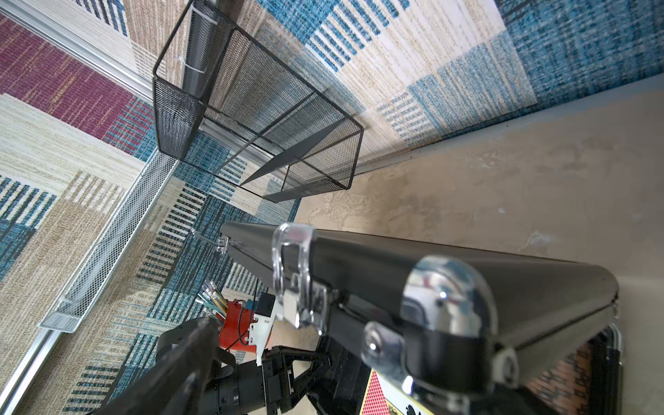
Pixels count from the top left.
Using the gripper's own axes, the move from the fingertips to the silver latch located at (x=303, y=298) is 1.2 centimeters to the left, 0.7 centimeters up and 1.3 centimeters forward.
